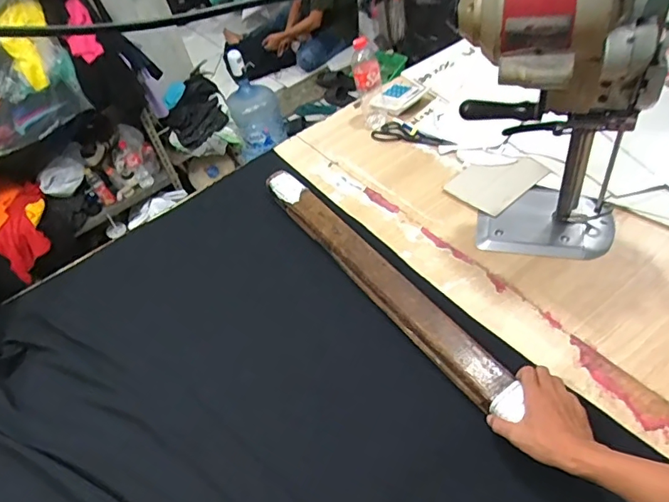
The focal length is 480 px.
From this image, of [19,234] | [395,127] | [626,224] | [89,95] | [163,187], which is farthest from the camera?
[163,187]

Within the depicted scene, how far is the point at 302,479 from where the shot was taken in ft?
2.450

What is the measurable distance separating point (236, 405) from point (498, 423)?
0.432 metres

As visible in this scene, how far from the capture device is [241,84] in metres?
2.487

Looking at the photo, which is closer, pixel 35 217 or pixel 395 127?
pixel 395 127

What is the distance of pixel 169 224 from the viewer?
1.203 meters

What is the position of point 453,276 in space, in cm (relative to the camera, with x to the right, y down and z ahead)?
(23.2, 4.9, 94.4)

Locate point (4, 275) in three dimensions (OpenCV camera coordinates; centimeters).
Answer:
(-83.4, 6.3, 122.5)

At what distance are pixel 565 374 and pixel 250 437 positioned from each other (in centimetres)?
52.3

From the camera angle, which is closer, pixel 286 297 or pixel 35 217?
pixel 286 297

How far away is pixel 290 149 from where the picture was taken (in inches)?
51.90

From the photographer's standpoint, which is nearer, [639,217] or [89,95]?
[639,217]

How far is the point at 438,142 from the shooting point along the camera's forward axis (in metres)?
1.221

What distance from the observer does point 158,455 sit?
2.628 feet

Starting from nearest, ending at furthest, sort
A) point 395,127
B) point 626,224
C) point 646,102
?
1. point 646,102
2. point 626,224
3. point 395,127

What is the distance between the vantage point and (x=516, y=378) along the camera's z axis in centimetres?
72.9

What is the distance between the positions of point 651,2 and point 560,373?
1.782 feet

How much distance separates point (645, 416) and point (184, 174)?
7.480ft

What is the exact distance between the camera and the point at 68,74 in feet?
5.660

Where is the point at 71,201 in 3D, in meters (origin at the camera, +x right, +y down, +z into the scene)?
(-1.209, -0.229, 2.224)

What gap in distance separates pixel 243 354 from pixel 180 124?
5.875ft

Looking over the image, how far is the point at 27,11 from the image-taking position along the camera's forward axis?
5.435ft

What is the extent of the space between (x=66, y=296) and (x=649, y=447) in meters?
1.128
